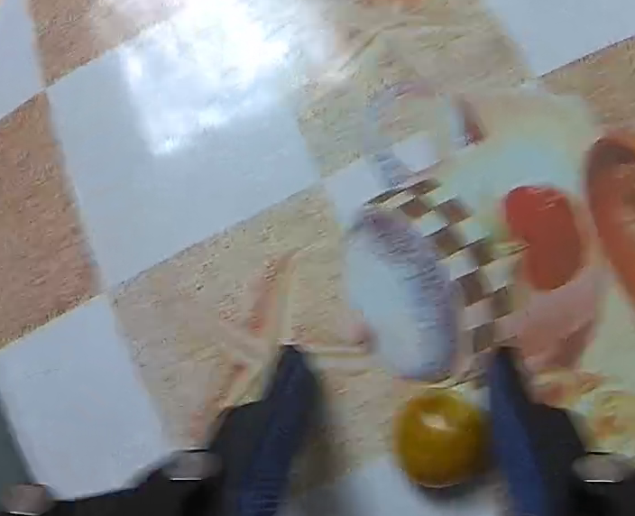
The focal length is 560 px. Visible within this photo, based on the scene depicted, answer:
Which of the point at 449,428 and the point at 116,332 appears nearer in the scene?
the point at 449,428

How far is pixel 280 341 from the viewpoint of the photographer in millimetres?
132

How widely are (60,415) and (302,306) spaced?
0.073m

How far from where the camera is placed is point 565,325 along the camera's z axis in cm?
12.5

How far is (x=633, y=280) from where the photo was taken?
12.5cm

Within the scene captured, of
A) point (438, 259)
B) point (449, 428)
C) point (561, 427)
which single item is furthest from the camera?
point (438, 259)

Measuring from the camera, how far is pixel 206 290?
13.6 centimetres

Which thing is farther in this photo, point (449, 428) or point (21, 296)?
point (21, 296)

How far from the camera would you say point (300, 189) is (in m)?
0.137

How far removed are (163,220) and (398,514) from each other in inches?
3.66

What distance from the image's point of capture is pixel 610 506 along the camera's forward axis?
67 mm

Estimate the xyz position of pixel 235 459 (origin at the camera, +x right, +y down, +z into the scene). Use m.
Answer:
(-0.014, 0.033, 0.087)

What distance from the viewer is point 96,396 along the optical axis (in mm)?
135

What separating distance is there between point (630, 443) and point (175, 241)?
0.414ft

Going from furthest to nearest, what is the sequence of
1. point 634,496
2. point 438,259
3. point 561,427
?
point 438,259 → point 561,427 → point 634,496

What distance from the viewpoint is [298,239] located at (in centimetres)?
13.5

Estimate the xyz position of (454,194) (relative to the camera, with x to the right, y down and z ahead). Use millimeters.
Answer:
(33, -16, 133)

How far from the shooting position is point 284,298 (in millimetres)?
134

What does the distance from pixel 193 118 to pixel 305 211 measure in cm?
4.0

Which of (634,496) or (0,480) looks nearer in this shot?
(634,496)

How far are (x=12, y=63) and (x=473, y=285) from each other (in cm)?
15.6

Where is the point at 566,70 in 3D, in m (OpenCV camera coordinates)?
(0.067, -0.051, 0.134)

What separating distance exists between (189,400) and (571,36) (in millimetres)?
141
